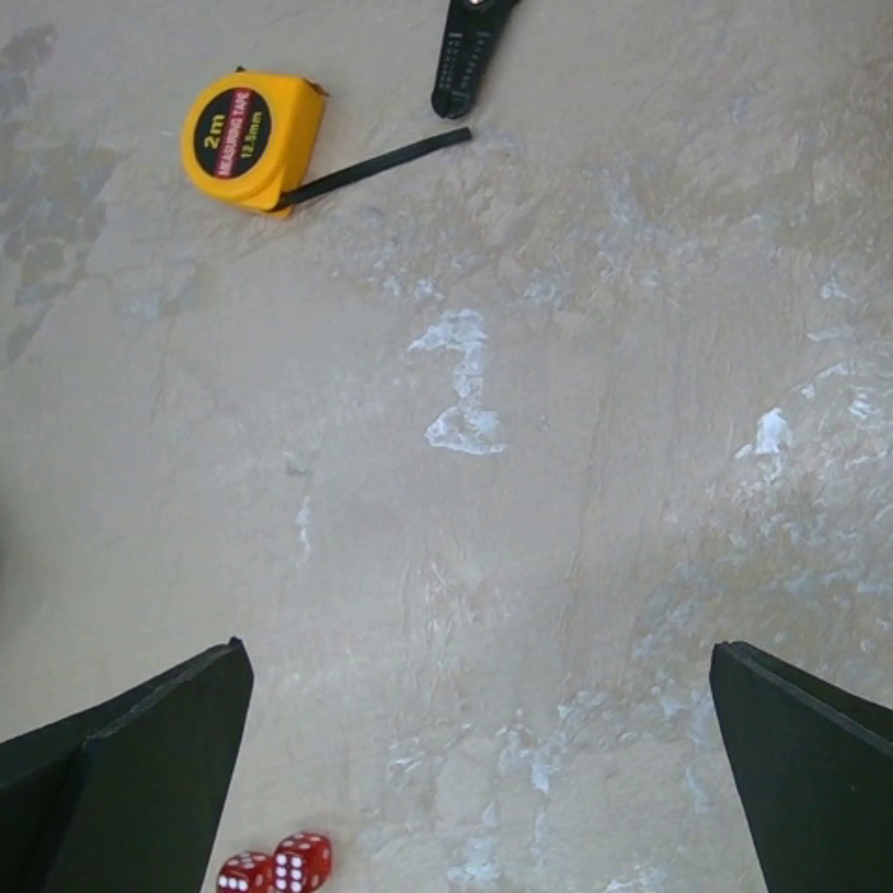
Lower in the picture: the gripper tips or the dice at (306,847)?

the dice at (306,847)

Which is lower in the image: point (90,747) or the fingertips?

point (90,747)

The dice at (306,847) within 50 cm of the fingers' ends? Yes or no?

yes

